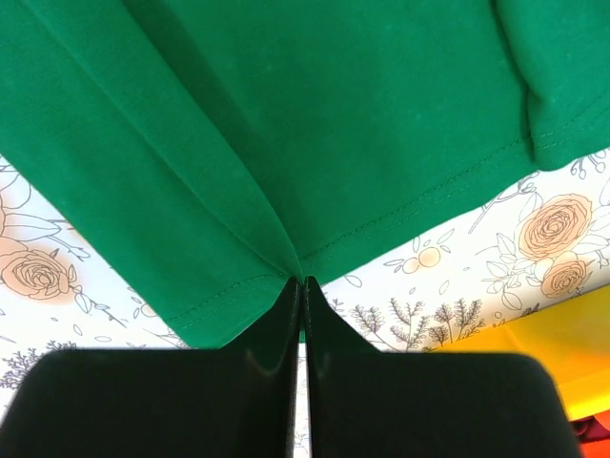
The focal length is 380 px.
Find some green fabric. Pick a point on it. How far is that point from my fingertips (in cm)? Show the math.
Where the fingertips would meet: at (301, 281), depth ≈ 14.9 cm
Green fabric: at (233, 147), depth ≈ 13.9 cm
Ahead = object depth − fingertip depth = 13.9 − 14.9 = -1.0 cm
Right of the fingertips ≈ -2.5 cm
Down from the fingertips ≈ -5.1 cm
Straight-line distance = √(ahead² + right² + down²) = √((-1.0)² + (-2.5)² + (-5.1)²) = 5.8 cm
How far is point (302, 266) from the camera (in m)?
0.17
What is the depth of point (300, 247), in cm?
16.6
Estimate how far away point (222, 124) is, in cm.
13.4
